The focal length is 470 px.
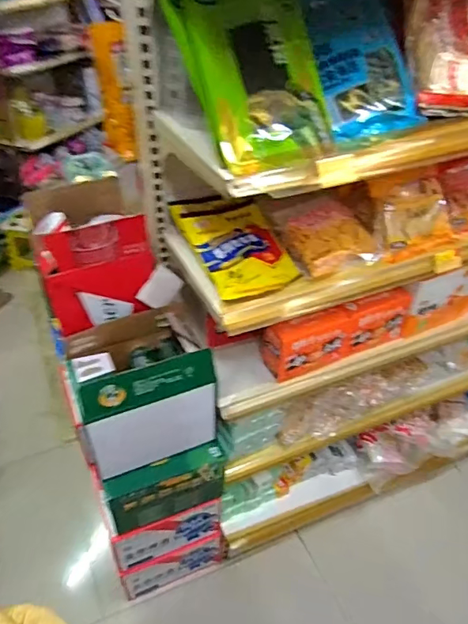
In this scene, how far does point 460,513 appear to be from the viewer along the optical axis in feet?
5.74

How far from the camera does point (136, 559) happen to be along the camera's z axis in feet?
3.65

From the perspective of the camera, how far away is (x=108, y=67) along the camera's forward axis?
0.91m

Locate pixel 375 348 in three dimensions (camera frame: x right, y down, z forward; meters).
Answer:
(0.320, 0.086, 1.104)

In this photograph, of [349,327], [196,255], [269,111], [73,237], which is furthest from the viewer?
[349,327]

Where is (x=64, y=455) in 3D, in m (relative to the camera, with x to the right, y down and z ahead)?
(-0.602, 0.512, 1.617)

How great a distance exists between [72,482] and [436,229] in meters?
1.40

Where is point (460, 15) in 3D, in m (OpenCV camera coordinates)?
(0.330, -0.433, 0.747)

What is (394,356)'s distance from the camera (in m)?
1.18

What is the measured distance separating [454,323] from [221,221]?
0.67m

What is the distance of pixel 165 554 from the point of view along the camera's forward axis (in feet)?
3.84

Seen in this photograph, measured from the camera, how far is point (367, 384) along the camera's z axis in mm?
1201

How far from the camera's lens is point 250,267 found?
0.88 meters

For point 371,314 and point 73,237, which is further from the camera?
point 371,314

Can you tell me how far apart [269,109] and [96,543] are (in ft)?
4.99

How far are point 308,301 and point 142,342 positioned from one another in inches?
14.19

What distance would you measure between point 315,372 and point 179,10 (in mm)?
714

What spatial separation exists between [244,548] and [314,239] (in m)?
0.92

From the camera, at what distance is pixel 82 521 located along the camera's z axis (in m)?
1.62

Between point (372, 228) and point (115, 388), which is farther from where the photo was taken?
point (372, 228)

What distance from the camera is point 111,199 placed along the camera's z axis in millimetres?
1100

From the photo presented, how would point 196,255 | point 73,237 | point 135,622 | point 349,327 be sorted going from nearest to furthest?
1. point 73,237
2. point 196,255
3. point 349,327
4. point 135,622

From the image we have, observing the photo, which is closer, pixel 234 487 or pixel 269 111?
pixel 269 111
